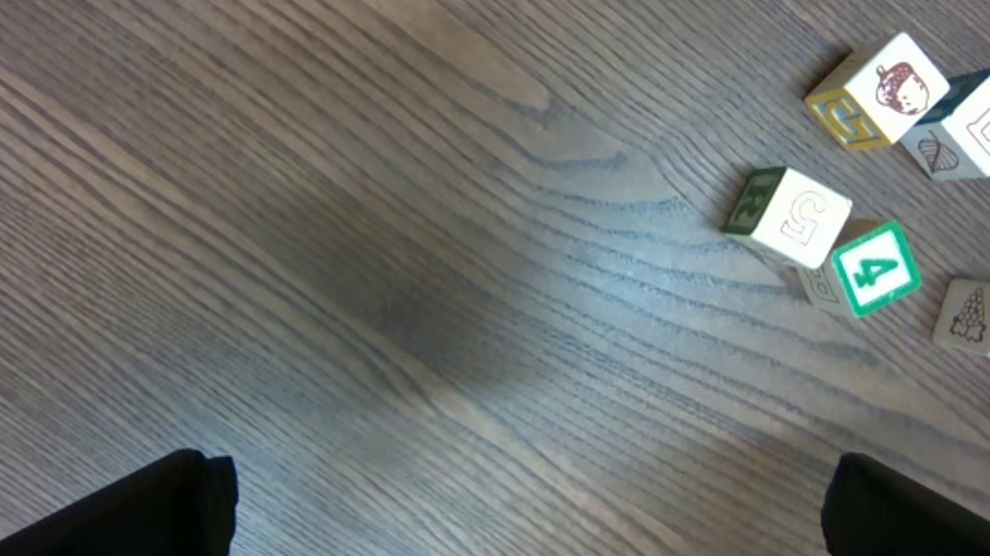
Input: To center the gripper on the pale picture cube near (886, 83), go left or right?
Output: right
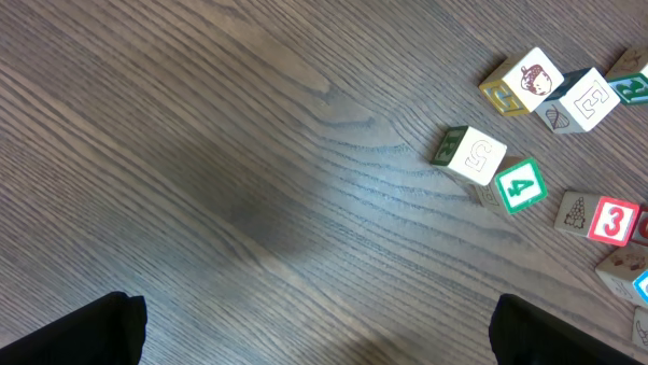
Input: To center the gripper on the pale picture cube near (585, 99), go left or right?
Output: right
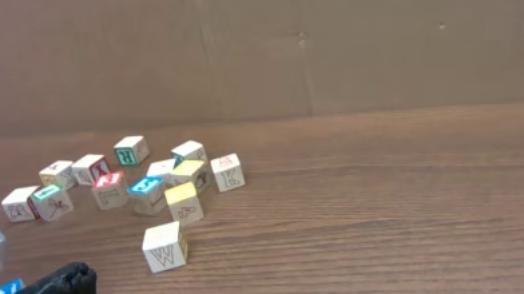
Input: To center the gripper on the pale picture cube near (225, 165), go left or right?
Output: left
